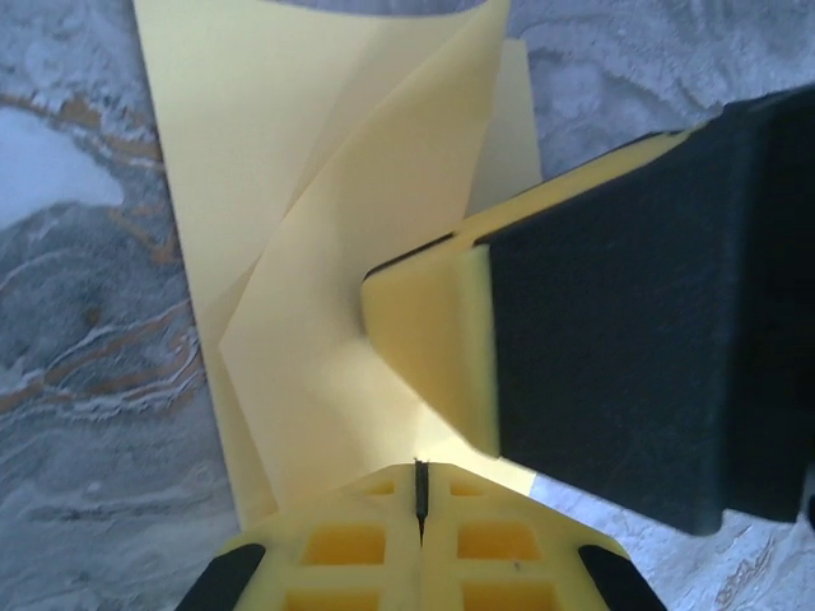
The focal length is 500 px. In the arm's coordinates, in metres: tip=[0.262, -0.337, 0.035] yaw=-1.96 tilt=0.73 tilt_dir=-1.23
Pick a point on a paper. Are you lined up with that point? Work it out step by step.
Paper: at (293, 191)
Where the gripper would land if it went straight down: (368, 466)
Error right in the picture ≈ -0.019 m
Error up in the picture ≈ 0.058 m
Picture right, in the arm's axes = (cos(yaw), sin(yaw)) = (cos(-1.96), sin(-1.96)) = (-0.379, -0.925)
Picture up, in the arm's axes = (-sin(yaw), cos(yaw)) = (0.925, -0.379)
Move = error right · picture right + error up · picture up = -0.019 · (-0.379, -0.925) + 0.058 · (0.925, -0.379) = (0.061, -0.004) m
Target = tip + move = (0.262, -0.337) + (0.061, -0.004) = (0.323, -0.341) m
Distance to move = √(0.061² + (-0.004)²) = 0.061 m
Lined up (within 0.02 m)? 0.061 ≥ 0.02, so no
